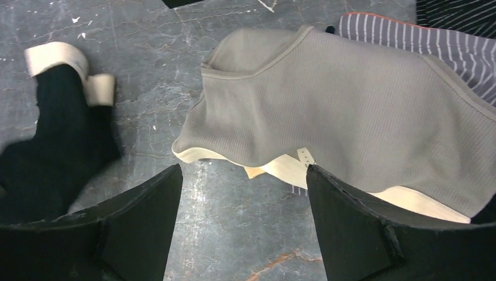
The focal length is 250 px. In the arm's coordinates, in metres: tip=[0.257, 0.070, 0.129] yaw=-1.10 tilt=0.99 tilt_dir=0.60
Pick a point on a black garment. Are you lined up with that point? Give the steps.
Black garment: pixel (50, 163)
Where the gripper would land if it went straight down: (258, 168)
Gap right in the image ~ -0.215 m
Gap up in the image ~ 0.004 m
Image right, in the arm's axes = (cos(yaw), sin(yaw)) = (cos(-1.10), sin(-1.10)) = (0.454, -0.891)
Image up, in the arm's axes = (-sin(yaw), cos(yaw)) = (0.891, 0.454)
Move = gap right * image right + gap up * image up = -0.215 * (0.454, -0.891) + 0.004 * (0.891, 0.454) = (-0.094, 0.193) m
Target = tip + move = (0.257, 0.070) + (-0.094, 0.193) = (0.163, 0.263) m
Length of the move = sqrt((-0.094)**2 + 0.193**2) = 0.215 m
Lined up (within 0.02 m)? 0.215 >= 0.02, so no
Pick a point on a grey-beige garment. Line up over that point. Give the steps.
Grey-beige garment: pixel (362, 102)
Where the gripper would land if it went straight down: (258, 168)
Gap right in the image ~ 0.079 m
Gap up in the image ~ 0.050 m
Image right, in the arm's axes = (cos(yaw), sin(yaw)) = (cos(-1.10), sin(-1.10)) = (0.454, -0.891)
Image up, in the arm's axes = (-sin(yaw), cos(yaw)) = (0.891, 0.454)
Move = gap right * image right + gap up * image up = 0.079 * (0.454, -0.891) + 0.050 * (0.891, 0.454) = (0.080, -0.048) m
Target = tip + move = (0.257, 0.070) + (0.080, -0.048) = (0.337, 0.022) m
Length of the move = sqrt(0.080**2 + (-0.048)**2) = 0.093 m
Lined up before the move (within 0.02 m)? 0.093 >= 0.02, so no
